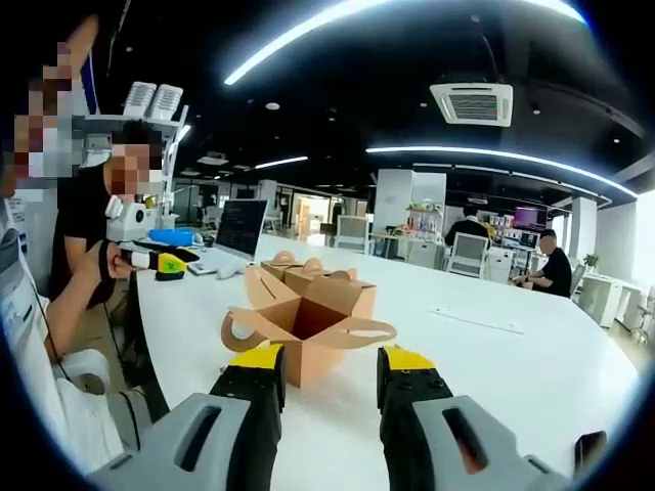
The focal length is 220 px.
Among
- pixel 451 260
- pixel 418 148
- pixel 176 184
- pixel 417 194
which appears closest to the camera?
pixel 451 260

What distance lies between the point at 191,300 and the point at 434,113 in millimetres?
3351

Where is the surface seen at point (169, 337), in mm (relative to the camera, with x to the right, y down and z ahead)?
(-281, 156, 271)

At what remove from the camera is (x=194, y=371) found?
0.714ft

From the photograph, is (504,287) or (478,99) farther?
(478,99)

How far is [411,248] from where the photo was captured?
314.0 centimetres

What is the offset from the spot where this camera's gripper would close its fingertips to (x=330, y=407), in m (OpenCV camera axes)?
(-0.013, 0.139, 0.080)

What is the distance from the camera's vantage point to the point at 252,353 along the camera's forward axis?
92mm

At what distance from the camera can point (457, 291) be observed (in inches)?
27.99

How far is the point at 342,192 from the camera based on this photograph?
17.533ft

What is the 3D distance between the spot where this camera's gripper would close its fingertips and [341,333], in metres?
0.119

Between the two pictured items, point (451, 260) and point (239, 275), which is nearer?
point (239, 275)

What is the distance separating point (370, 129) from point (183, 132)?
146.57 inches

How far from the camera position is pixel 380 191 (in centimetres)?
530.8

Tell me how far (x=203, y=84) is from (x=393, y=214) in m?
4.831

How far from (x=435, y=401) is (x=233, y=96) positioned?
3626 mm

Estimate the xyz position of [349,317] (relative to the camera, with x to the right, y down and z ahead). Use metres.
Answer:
(0.025, 0.097, 0.285)

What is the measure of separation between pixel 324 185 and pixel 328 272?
5048 millimetres

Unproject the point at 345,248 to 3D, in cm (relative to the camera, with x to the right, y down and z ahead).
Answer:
(19.9, 1.5, 304.4)

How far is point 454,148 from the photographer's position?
125.63 inches

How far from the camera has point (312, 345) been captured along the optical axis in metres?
0.239

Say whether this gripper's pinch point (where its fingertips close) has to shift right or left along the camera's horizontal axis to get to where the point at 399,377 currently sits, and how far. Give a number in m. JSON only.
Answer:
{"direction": "right", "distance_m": 0.017}

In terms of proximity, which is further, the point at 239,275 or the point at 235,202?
the point at 235,202

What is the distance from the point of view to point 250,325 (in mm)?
221

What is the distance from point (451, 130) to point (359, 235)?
232.7cm

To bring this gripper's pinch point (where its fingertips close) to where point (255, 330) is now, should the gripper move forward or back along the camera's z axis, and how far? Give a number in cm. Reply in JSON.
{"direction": "forward", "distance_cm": 8.6}

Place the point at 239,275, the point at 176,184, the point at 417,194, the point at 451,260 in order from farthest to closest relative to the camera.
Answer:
the point at 176,184, the point at 417,194, the point at 451,260, the point at 239,275
